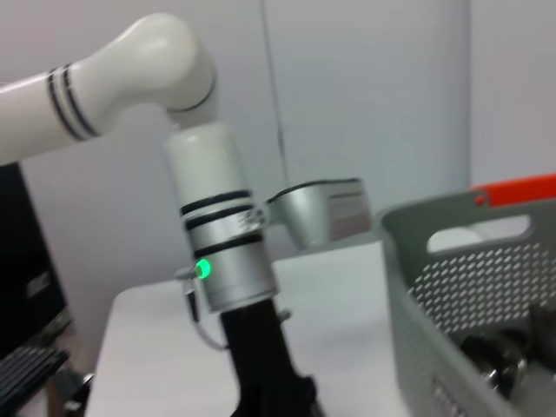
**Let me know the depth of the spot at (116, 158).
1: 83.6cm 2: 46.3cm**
1: 83.6cm

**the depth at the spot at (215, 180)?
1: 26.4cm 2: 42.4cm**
2: 42.4cm

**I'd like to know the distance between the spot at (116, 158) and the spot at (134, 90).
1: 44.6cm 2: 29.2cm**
1: 44.6cm

